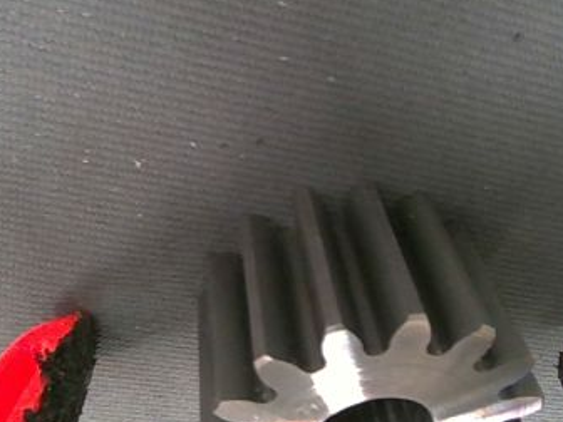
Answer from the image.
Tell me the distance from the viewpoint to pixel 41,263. It's roughly 88 millimeters from the lens.
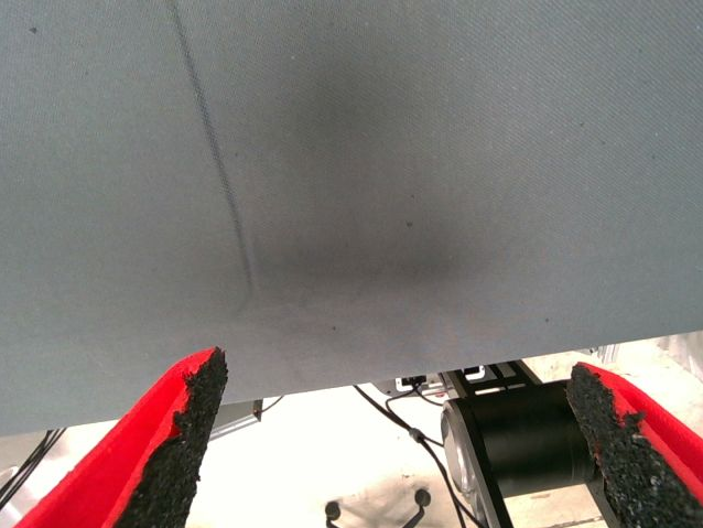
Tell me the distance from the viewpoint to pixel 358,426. It's roughly 1485 millimeters from the lens.
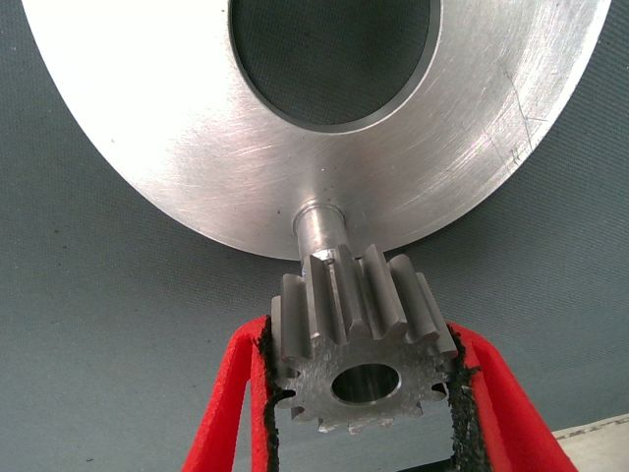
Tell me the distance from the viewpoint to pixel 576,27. It's roughly 94 millimeters from the lens.
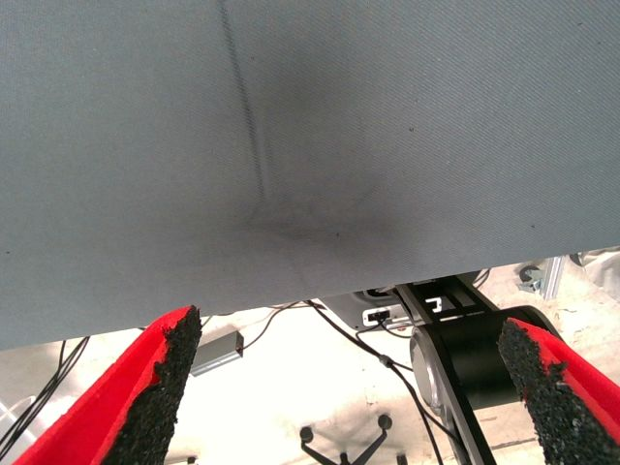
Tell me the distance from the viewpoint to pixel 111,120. It's roughly 154 millimeters from the lens.
